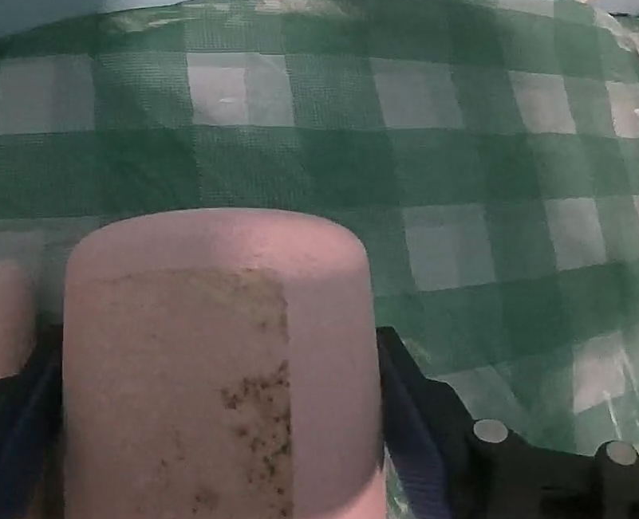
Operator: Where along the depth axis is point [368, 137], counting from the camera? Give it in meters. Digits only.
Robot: 0.171
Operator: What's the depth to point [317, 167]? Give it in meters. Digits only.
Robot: 0.163
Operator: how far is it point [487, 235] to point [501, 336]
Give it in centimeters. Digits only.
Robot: 3.8
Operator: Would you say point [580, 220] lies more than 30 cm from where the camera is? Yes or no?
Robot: No.
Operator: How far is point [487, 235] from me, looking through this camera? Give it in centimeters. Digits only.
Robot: 17.9
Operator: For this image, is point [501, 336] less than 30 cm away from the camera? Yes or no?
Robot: Yes.
